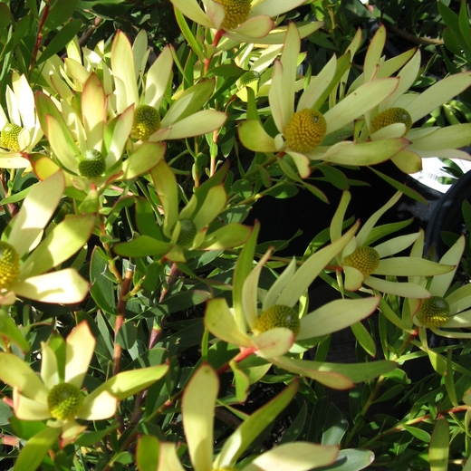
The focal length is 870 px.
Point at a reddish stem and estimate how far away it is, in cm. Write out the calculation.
Location: (121, 316)
Opposite edges: (114, 374), (127, 270)
Span in the image = sqrt((127 - 114)**2 + (374 - 270)**2) = 105 px
Actual span ~ 5.5 cm
Depth = focal length * actual span / span in the image = 870 * 5.5 / 105 = 45.6 cm
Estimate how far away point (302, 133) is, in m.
0.42
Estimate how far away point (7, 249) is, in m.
0.38
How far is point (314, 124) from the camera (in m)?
0.42
